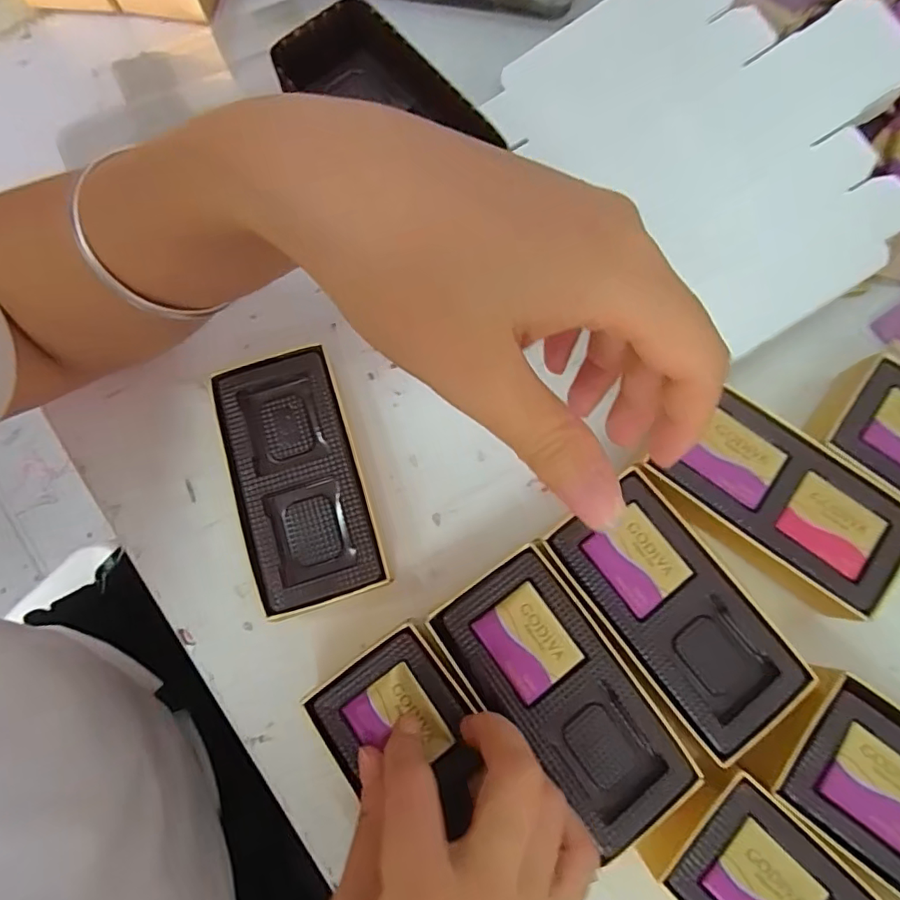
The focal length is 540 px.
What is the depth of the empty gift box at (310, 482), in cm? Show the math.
Opposite edges: (262, 360), (330, 602)
Real size ≈ 11.9 cm
Apparent size = √((330 - 262)² + (602 - 360)²) = 251 px
Distance from the camera = focal length · real size / apparent size = 540 · 11.9 / 251 = 25.6 cm
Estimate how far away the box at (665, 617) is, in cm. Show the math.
Opposite edges: (566, 522), (752, 742)
Real size ≈ 13.0 cm
Apparent size = √((752 - 566)² + (742 - 522)²) = 288 px
Distance from the camera = focal length · real size / apparent size = 540 · 13.0 / 288 = 24.4 cm
